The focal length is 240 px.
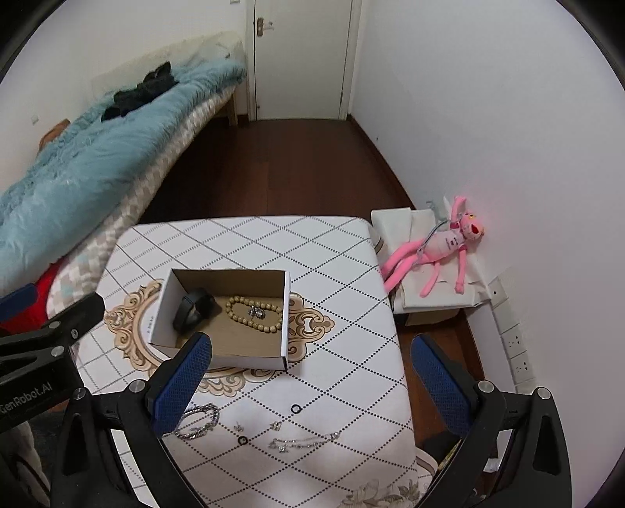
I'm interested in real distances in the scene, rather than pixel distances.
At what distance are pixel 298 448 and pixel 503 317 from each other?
70.2cm

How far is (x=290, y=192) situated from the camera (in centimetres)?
126.3

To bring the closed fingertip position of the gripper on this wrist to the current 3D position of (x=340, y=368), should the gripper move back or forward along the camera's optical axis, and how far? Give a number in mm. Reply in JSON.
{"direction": "forward", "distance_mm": 186}

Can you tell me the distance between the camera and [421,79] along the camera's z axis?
793 mm

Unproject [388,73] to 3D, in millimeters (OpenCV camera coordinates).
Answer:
(482, -1185, 1074)

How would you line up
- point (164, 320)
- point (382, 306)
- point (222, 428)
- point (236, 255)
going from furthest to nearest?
1. point (236, 255)
2. point (382, 306)
3. point (164, 320)
4. point (222, 428)

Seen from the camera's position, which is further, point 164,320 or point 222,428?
point 164,320

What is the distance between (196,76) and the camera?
3.223ft

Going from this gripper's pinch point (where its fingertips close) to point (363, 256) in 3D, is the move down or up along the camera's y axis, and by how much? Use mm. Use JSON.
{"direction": "up", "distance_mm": 54}

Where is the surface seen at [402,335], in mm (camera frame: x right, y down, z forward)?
(331, 251, 800)

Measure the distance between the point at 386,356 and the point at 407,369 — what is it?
51.7 centimetres

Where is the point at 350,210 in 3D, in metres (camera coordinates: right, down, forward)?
(0.207, -0.282, 1.206)

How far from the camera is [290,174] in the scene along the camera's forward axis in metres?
1.376

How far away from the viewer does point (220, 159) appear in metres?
1.466

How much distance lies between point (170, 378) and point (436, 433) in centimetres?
88.2

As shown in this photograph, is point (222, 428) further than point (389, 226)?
No

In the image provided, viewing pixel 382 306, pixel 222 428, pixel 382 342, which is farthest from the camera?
pixel 382 306

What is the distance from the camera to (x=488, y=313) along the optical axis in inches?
24.97

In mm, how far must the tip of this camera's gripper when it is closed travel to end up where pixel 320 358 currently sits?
216

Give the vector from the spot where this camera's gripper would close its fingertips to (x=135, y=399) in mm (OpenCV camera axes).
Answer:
(-58, 7, -75)

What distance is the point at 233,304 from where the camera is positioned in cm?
36.3

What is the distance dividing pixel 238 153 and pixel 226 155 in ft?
0.278

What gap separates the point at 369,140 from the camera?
1612mm

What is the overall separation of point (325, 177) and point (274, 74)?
1212 millimetres

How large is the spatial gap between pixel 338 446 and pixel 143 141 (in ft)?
2.847

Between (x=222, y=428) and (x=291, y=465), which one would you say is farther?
(x=222, y=428)

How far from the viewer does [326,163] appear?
1.477m
